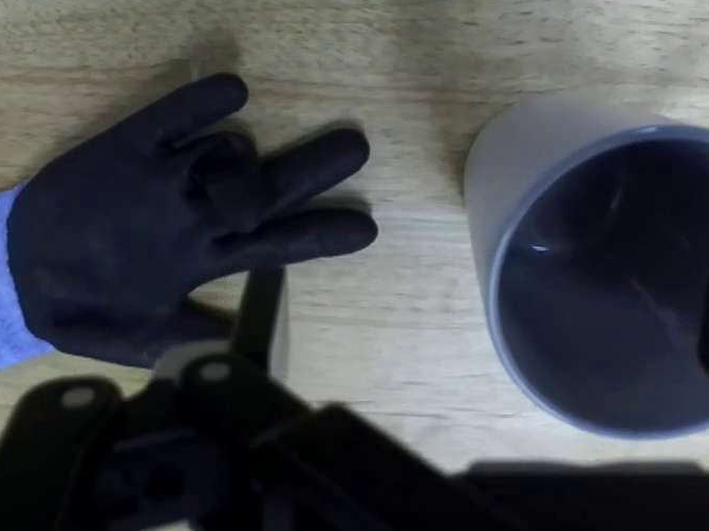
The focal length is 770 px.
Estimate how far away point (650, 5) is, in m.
0.298
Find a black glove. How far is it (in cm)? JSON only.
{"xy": [109, 252], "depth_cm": 31.4}
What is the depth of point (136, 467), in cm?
11.1
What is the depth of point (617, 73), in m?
0.305
